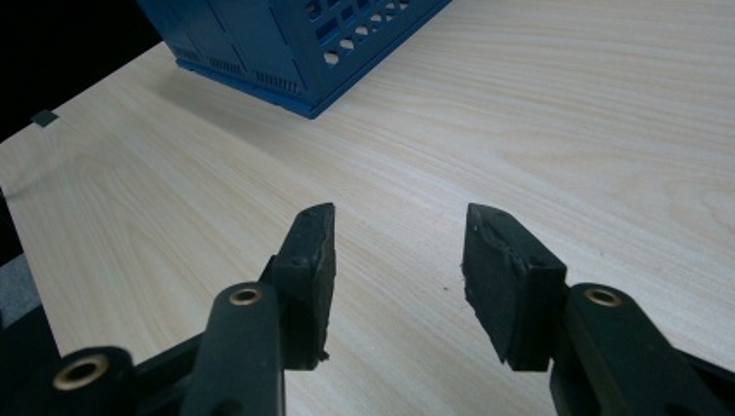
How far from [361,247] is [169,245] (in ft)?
0.429

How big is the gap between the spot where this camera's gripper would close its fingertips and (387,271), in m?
0.079

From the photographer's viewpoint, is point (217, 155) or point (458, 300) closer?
point (458, 300)

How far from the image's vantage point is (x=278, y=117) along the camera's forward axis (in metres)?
0.302

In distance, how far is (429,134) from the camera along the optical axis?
0.241 metres

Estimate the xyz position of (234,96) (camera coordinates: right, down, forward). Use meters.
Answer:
(-0.120, -0.102, 0.343)

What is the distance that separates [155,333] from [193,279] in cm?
3.3

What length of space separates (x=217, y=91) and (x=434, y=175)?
0.812 feet

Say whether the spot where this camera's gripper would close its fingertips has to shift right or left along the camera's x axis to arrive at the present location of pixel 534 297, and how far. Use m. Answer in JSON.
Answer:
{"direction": "right", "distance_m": 0.022}

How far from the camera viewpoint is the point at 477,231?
0.089 meters

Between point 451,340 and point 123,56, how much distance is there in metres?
0.642

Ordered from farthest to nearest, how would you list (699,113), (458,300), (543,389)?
(699,113) > (458,300) > (543,389)

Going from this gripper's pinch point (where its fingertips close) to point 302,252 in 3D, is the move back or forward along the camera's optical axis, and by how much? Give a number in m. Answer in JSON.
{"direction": "back", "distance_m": 0.035}

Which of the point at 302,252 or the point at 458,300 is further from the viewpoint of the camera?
the point at 458,300

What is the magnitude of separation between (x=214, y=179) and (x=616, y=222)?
0.248 meters

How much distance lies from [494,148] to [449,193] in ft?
0.136

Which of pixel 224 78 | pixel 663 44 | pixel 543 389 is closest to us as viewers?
pixel 543 389

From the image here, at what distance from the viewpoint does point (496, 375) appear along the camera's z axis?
0.146 metres

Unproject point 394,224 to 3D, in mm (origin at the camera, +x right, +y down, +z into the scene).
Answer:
(15, 9, 204)

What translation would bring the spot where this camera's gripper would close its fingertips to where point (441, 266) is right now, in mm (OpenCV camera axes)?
(27, 22, 69)

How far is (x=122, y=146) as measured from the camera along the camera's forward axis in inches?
13.38

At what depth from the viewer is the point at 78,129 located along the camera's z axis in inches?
15.26

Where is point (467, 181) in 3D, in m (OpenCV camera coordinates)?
(0.056, -0.015, 0.209)

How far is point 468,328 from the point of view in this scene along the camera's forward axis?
0.159 metres

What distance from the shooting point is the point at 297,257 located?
7.6cm

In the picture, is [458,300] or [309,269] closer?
[309,269]

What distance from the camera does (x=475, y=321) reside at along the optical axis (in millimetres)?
160
